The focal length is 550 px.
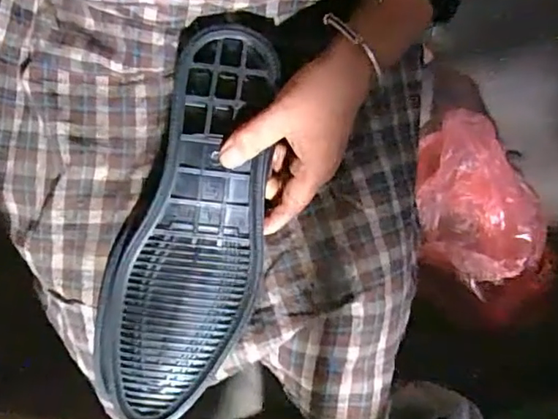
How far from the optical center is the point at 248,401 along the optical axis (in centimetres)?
85.4

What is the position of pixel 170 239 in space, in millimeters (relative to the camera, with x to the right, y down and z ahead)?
(-81, 22, 406)

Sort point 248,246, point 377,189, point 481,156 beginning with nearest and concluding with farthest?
point 248,246, point 377,189, point 481,156

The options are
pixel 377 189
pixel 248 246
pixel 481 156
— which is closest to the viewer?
pixel 248 246

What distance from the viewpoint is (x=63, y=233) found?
0.426 metres

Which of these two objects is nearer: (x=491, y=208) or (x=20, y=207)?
(x=20, y=207)

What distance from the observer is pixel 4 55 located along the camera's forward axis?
43.5 cm

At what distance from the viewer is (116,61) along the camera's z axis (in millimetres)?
418

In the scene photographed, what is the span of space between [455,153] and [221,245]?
53.0 centimetres

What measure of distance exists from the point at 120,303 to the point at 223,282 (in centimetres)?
7.8

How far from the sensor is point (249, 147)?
1.262 ft

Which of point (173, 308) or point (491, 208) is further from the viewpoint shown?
point (491, 208)

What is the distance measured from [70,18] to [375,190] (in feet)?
0.938

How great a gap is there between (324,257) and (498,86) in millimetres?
673

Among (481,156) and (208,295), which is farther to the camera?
(481,156)

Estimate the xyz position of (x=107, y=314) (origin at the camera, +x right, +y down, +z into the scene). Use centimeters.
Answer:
(-12.9, 7.8, 40.8)

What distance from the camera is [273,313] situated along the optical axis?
1.395 ft

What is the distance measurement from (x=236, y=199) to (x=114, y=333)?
5.24 inches

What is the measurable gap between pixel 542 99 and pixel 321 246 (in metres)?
0.653

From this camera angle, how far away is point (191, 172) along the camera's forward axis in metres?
0.399

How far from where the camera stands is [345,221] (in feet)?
1.440

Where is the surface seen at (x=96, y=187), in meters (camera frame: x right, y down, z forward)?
(-0.147, -0.017, 0.428)

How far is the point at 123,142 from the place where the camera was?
0.438 metres
